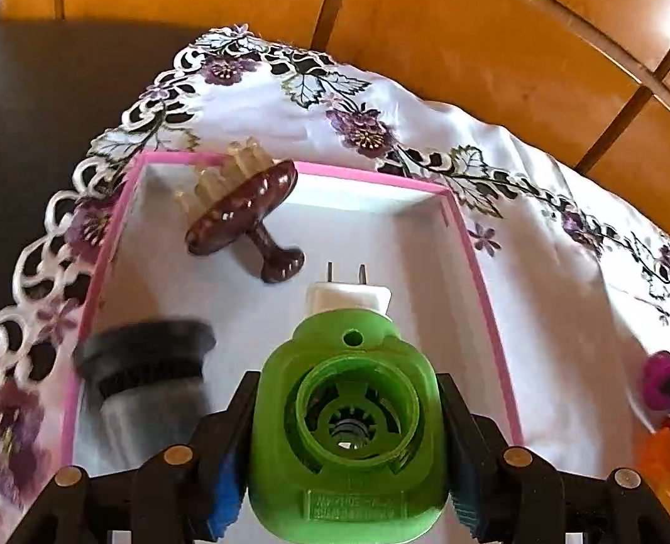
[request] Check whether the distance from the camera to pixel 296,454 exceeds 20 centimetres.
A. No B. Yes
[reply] A
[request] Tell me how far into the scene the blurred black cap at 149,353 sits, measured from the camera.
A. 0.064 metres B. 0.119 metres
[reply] B
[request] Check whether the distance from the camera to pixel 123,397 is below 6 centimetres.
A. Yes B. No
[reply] B
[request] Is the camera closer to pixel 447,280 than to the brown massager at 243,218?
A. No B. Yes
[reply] A
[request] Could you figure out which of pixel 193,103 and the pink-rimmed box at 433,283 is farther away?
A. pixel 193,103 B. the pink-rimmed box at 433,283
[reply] A
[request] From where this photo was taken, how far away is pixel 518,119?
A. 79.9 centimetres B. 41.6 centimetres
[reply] B
